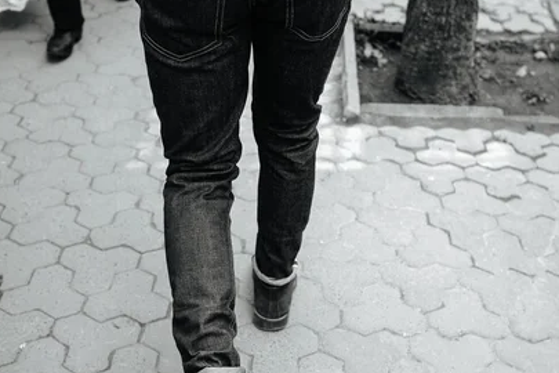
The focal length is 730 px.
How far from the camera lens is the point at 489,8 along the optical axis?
5056 mm

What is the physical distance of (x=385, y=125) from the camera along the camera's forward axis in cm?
375

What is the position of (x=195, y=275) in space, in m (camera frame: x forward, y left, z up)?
(1.84, 0.21, -0.23)

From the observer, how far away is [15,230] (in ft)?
9.71

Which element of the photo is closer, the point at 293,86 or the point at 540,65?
the point at 293,86

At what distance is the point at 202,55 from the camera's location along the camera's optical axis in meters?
1.71

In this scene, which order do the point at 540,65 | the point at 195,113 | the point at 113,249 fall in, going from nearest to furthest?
the point at 195,113 < the point at 113,249 < the point at 540,65

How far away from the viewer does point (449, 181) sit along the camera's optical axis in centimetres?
336

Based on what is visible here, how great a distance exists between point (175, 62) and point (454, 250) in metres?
1.66

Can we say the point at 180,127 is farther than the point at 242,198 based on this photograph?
No

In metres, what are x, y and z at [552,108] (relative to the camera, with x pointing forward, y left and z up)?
(4.08, -1.55, 0.44)

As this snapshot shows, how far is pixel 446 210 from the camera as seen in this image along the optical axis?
10.4ft

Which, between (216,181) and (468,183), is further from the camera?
(468,183)

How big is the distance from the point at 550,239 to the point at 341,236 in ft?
2.93

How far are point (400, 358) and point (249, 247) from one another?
30.7 inches

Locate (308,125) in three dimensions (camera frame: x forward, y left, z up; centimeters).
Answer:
(205, -8, 17)

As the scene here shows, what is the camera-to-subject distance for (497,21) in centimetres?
489

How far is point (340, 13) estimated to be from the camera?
1.82 meters

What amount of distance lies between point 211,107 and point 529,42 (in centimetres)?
347

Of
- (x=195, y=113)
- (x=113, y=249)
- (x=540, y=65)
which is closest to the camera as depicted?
(x=195, y=113)

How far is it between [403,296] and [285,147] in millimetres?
948

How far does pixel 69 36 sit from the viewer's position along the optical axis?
4.22 meters

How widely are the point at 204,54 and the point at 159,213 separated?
4.77 ft
